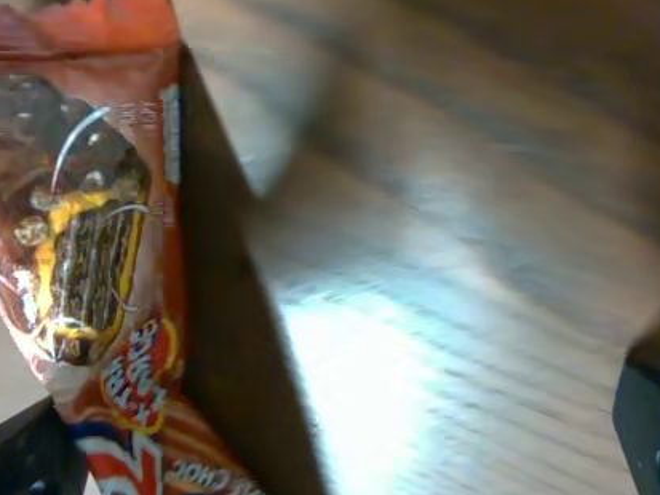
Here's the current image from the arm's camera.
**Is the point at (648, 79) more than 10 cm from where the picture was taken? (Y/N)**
N

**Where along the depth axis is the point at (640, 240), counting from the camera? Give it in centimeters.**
Around 8 cm.

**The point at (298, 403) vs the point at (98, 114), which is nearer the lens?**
Closer: the point at (98, 114)

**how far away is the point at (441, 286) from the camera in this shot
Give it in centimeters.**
Maybe 10 cm.

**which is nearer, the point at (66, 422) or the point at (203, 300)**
The point at (66, 422) is closest.

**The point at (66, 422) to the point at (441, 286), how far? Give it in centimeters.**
About 7 cm.

